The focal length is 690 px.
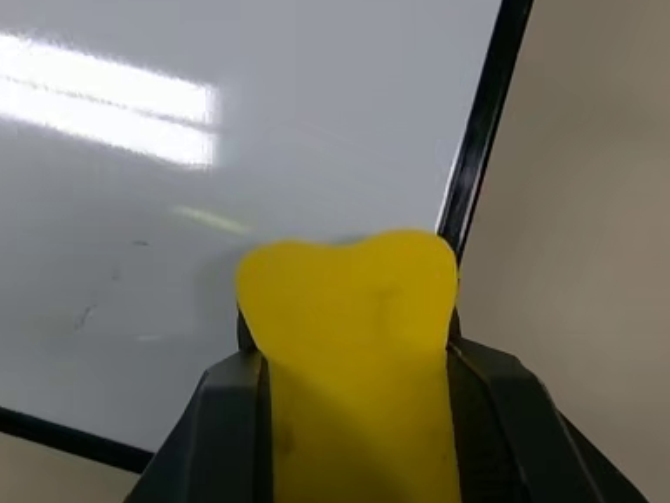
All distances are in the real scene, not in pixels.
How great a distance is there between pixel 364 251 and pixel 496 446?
35 mm

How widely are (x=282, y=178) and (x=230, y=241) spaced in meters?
0.01

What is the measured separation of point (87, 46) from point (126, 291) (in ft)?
0.13

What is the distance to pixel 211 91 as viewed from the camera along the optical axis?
0.353ft

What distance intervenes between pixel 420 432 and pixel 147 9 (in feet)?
0.25

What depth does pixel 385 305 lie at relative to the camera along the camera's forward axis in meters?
0.10

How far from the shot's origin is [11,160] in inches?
4.10

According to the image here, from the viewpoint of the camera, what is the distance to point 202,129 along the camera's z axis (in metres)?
0.11

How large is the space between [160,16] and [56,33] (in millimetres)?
17

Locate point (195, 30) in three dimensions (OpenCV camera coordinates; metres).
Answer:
(-0.022, -0.034, 0.108)

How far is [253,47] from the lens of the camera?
108mm

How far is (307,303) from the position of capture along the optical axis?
95 millimetres

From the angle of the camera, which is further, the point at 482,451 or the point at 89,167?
the point at 89,167

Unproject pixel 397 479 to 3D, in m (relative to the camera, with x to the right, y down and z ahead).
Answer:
(0.008, 0.028, 0.084)

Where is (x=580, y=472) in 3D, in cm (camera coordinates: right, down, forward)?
(2.5, 2.2, 6.9)

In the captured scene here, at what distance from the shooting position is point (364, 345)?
0.09 metres

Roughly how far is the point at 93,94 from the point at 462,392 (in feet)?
0.23

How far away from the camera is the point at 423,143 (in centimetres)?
10.8

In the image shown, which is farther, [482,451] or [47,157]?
[47,157]

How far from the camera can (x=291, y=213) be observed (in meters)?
0.11
